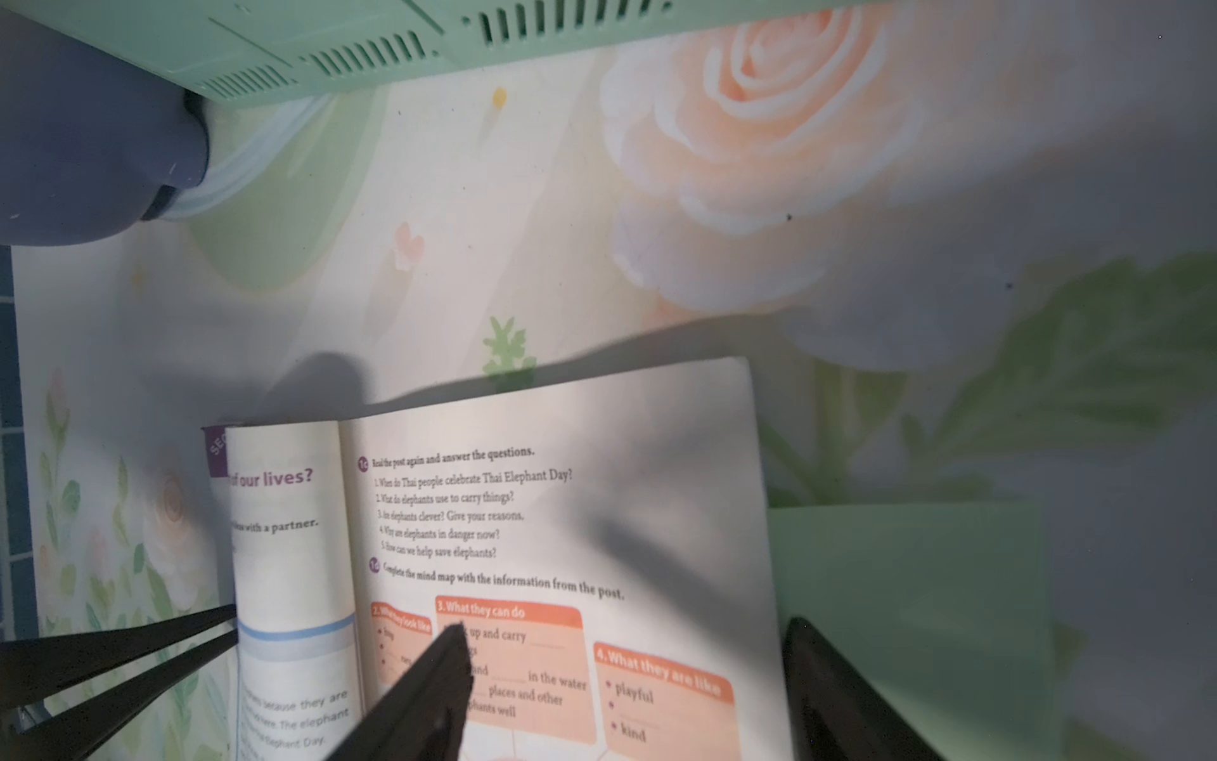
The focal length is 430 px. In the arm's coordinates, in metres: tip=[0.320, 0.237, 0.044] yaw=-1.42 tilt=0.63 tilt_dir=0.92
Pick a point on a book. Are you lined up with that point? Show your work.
Book: at (555, 516)
Where the gripper would land if it went straight down: (659, 579)
Offset right in the picture ~ -0.034 m
Offset up in the picture ~ 0.013 m
Picture right, in the arm's axes = (cos(yaw), sin(yaw)) = (cos(-1.42), sin(-1.42)) = (0.150, -0.989)
Picture up, in the arm's axes = (-sin(yaw), cos(yaw)) = (0.989, 0.150)
Move = offset right * picture right + offset up * picture up = -0.034 * (0.150, -0.989) + 0.013 * (0.989, 0.150) = (0.008, 0.036) m
New position = tip + move = (0.320, 0.237) + (0.008, 0.036) = (0.328, 0.273) m
Distance to move = sqrt(0.008**2 + 0.036**2) = 0.037 m
Lined up (within 0.02 m)? 0.037 >= 0.02, so no
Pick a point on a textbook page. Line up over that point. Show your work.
Textbook page: at (298, 667)
Where the gripper would land if it went straight down: (659, 579)
Offset right in the picture ~ -0.127 m
Offset up in the picture ~ -0.044 m
Picture right, in the arm's axes = (cos(yaw), sin(yaw)) = (cos(-1.42), sin(-1.42)) = (0.150, -0.989)
Picture up, in the arm's axes = (-sin(yaw), cos(yaw)) = (0.989, 0.150)
Move = offset right * picture right + offset up * picture up = -0.127 * (0.150, -0.989) + (-0.044) * (0.989, 0.150) = (-0.063, 0.119) m
New position = tip + move = (0.320, 0.237) + (-0.063, 0.119) = (0.257, 0.356) m
Distance to move = sqrt((-0.063)**2 + 0.119**2) = 0.135 m
Lined up already (within 0.02 m)? 0.135 >= 0.02, so no
